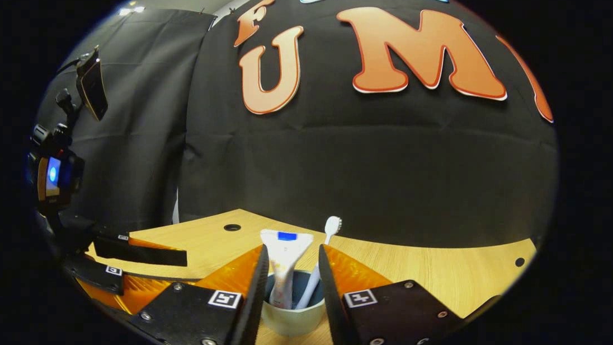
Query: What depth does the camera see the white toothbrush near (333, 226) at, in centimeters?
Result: It's roughly 17.9 centimeters from the lens.
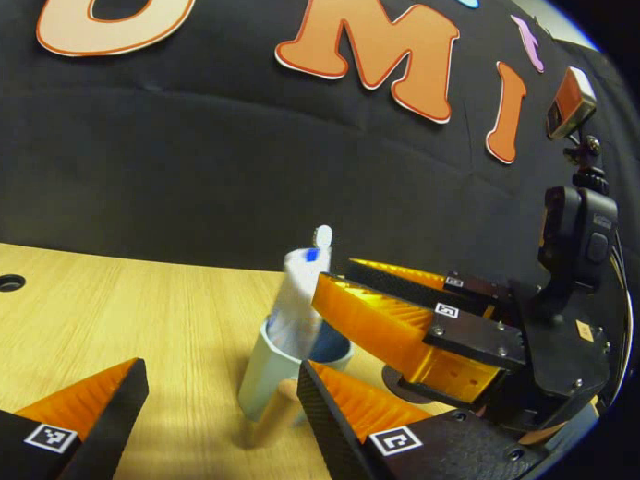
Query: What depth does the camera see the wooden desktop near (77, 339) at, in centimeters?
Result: It's roughly 22.1 centimeters from the lens.
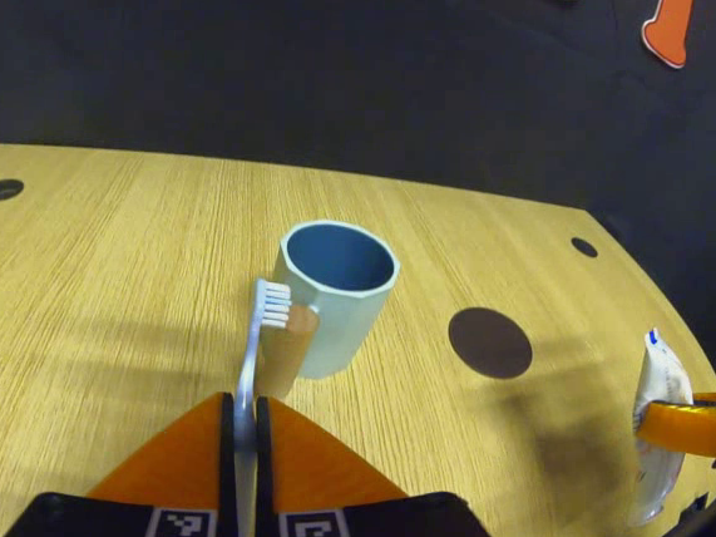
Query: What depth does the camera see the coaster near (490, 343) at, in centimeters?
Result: It's roughly 36.6 centimeters from the lens.
